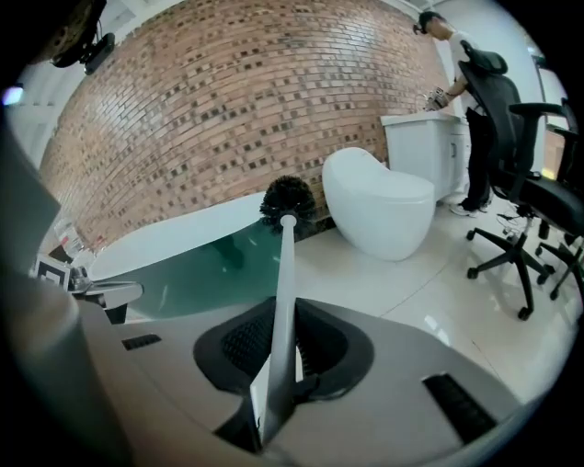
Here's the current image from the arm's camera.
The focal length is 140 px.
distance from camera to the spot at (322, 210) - 116.9 cm
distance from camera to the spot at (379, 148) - 100.1 cm
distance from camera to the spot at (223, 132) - 73.1 cm
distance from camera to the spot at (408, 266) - 67.8 cm
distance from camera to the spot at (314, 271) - 88.9 cm
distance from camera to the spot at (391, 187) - 55.1 cm
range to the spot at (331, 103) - 76.8 cm
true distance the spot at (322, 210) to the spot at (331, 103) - 86.4 cm
